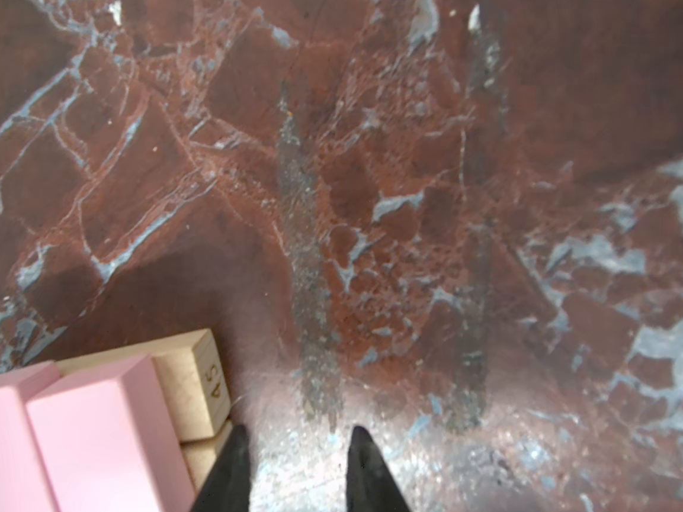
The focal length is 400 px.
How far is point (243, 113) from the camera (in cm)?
11.8
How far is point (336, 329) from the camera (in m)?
0.117
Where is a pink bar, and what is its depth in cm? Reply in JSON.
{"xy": [101, 421], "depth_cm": 10.1}
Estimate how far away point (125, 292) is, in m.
0.129
